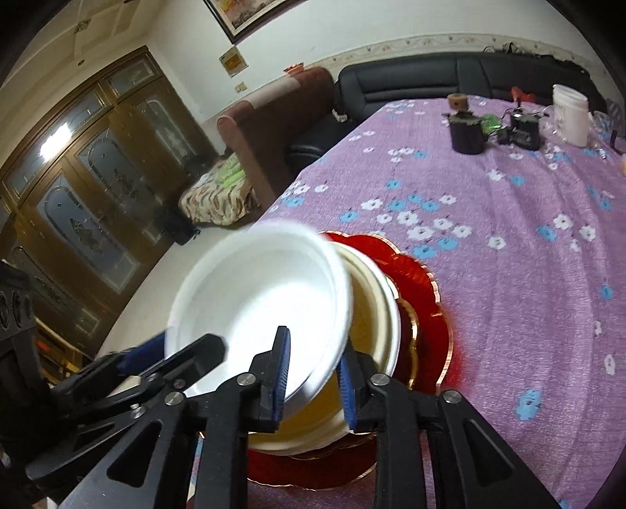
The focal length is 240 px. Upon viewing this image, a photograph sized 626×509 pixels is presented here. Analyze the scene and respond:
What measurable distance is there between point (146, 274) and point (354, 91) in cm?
288.7

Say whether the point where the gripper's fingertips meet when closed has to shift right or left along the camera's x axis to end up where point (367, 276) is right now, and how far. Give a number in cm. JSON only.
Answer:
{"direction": "right", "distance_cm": 3.1}

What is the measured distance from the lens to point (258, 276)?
0.506ft

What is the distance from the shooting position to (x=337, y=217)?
280 millimetres

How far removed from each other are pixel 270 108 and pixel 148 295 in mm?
2148

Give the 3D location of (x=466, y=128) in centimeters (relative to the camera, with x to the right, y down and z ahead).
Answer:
(21.3, -19.2, 23.0)

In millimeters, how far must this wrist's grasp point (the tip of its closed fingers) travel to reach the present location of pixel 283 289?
37

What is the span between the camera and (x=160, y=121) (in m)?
2.13

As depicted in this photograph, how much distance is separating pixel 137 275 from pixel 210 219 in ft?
4.31

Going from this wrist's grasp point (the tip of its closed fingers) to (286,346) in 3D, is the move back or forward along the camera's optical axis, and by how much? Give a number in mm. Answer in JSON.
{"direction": "back", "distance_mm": 29}

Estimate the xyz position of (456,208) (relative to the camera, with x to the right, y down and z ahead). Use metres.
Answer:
(0.155, -0.065, 0.213)

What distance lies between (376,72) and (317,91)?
0.44m

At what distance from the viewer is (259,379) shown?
0.256 feet

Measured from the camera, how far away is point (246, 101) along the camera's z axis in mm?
1026

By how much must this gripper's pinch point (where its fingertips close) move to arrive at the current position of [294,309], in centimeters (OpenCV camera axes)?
(-1.0, -1.3, 1.3)

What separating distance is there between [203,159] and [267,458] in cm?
335.5

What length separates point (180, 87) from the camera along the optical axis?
2064 millimetres

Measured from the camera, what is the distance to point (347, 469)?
4.43 inches

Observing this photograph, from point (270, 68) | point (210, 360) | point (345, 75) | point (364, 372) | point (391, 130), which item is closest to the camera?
point (364, 372)

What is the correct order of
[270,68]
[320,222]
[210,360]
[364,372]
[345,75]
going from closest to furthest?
[364,372] → [210,360] → [320,222] → [345,75] → [270,68]

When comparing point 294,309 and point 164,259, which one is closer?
point 294,309

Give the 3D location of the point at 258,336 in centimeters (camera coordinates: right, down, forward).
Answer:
(-3.4, 4.3, 15.1)

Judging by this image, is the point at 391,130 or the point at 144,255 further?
the point at 144,255

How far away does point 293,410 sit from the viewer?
9.0cm

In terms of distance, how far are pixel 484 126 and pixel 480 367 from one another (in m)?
0.35

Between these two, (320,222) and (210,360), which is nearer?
(210,360)

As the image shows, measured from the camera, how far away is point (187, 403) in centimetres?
6.4
